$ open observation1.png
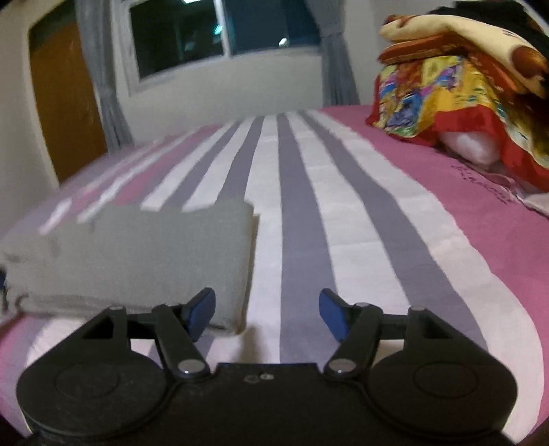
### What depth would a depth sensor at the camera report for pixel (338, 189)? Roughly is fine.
35 cm

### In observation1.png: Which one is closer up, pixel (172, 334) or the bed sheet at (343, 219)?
pixel (172, 334)

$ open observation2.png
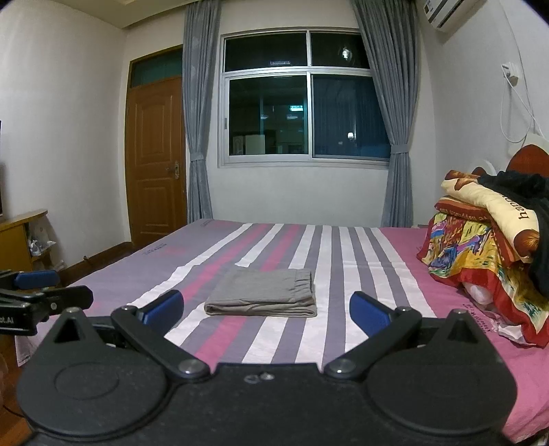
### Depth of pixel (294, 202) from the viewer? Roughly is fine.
224 cm

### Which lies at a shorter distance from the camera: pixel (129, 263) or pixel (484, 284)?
pixel (484, 284)

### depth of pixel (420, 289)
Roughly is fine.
73 cm

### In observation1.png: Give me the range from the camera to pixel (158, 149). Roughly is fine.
86 cm

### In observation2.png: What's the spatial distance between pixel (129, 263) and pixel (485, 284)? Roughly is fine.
130 cm

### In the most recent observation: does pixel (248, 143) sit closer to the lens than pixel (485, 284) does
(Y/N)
N

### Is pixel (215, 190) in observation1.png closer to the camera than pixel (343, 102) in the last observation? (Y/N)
Y

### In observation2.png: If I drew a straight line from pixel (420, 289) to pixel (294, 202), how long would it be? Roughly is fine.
161 cm

